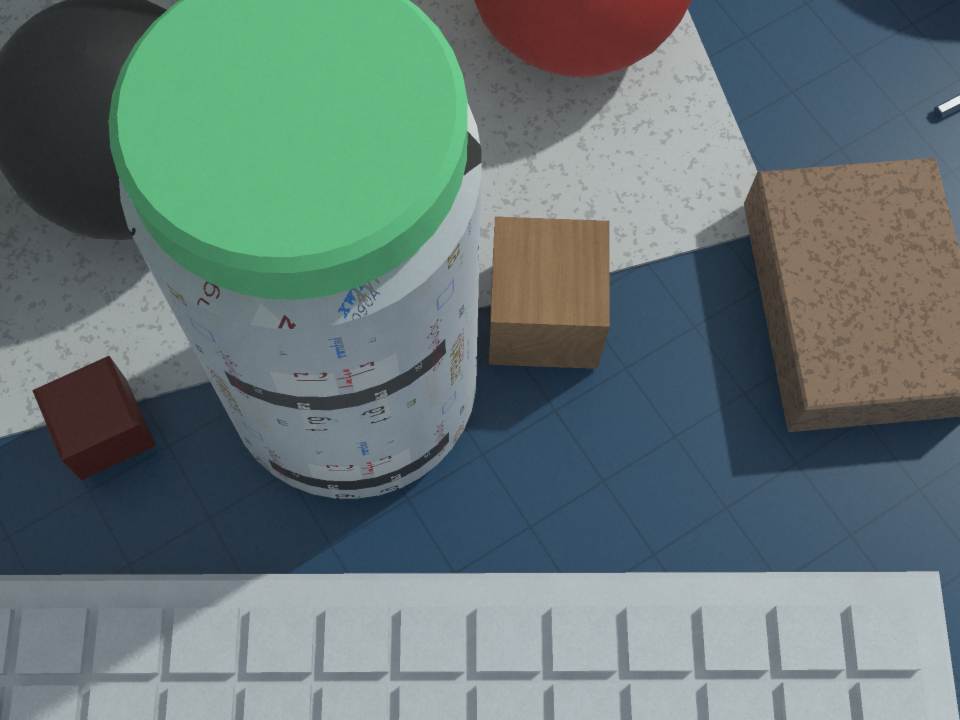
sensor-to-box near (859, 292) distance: 0.347 m
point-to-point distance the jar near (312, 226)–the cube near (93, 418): 0.142 m
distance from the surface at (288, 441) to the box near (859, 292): 0.162 m
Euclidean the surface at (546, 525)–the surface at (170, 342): 0.119 m
